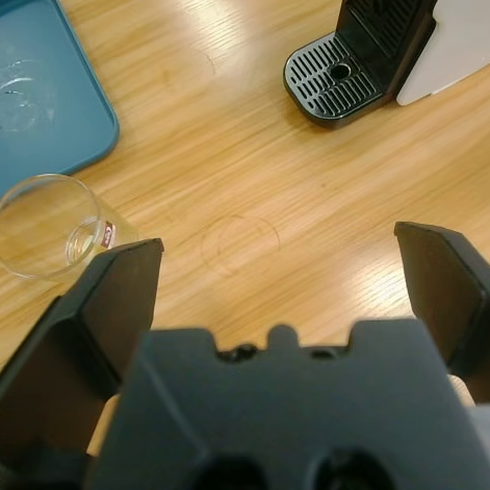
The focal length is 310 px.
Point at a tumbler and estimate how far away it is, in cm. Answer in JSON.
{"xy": [47, 226], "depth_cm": 29.0}
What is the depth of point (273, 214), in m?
0.300
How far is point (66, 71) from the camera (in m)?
0.317
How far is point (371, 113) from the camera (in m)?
0.324
